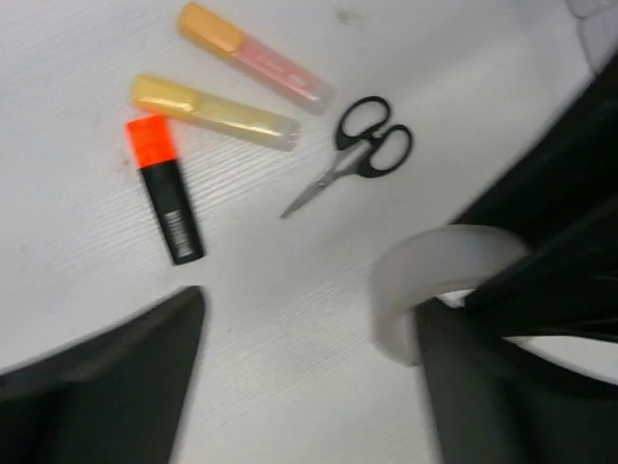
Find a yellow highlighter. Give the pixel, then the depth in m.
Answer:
[214,113], 0.334 m

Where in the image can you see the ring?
(428, 281)

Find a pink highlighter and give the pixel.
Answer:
(254, 55)

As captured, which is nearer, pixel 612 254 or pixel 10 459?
pixel 10 459

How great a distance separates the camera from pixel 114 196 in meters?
0.34

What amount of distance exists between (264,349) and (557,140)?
0.947 ft

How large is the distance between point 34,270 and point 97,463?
0.987 ft

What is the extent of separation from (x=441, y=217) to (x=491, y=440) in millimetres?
299

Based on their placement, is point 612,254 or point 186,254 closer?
point 612,254

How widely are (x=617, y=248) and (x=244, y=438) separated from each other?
0.33 metres

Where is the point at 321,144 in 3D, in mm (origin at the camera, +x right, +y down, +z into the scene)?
(10, -65, 354)

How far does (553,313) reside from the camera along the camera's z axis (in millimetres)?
114

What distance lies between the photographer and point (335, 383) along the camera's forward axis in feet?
1.21

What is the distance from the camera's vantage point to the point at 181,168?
344mm

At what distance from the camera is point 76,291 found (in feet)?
1.13

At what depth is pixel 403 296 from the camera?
0.13 meters

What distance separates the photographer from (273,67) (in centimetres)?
33.8

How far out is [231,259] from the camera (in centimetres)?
35.3

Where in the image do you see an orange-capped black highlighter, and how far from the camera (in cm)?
(165, 191), 33.0 cm

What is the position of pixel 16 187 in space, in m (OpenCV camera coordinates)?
(-0.205, -0.031, 0.333)

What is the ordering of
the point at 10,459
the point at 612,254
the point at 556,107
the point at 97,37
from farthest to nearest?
the point at 556,107, the point at 97,37, the point at 612,254, the point at 10,459
